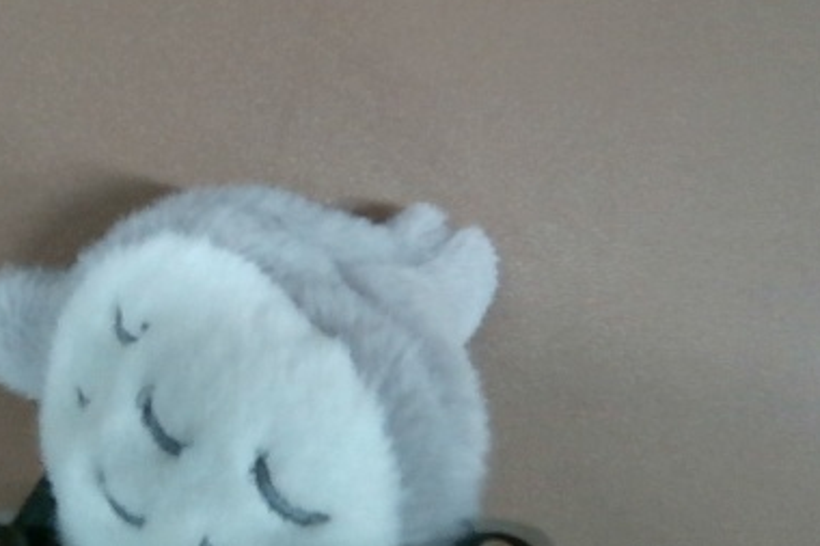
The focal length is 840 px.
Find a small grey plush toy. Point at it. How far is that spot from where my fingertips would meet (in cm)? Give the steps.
Where the fingertips would meet: at (252, 502), depth ~ 16.4 cm
Small grey plush toy: at (247, 372), depth ~ 10.8 cm
Forward = object depth - fingertip depth = 10.8 - 16.4 = -5.6 cm
Right of the fingertips ~ 0.3 cm
Down from the fingertips ~ -3.8 cm
Total distance = sqrt(forward**2 + right**2 + down**2) = sqrt((-5.6)**2 + 0.3**2 + (-3.8)**2) = 6.8 cm
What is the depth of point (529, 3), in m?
0.201
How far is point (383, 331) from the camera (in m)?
0.112
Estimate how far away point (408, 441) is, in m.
0.108
